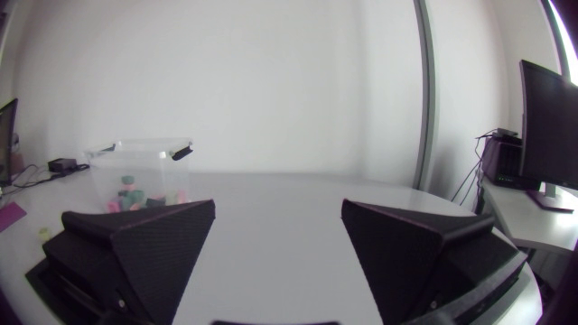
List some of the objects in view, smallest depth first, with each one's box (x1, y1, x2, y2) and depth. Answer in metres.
- clear plastic bin: [85, 138, 192, 212]; 0.360 m
- green block: [127, 190, 144, 203]; 0.379 m
- green block: [120, 196, 134, 211]; 0.383 m
- pink block: [107, 200, 121, 213]; 0.385 m
- green block: [165, 190, 178, 205]; 0.416 m
- pink block: [177, 190, 187, 204]; 0.476 m

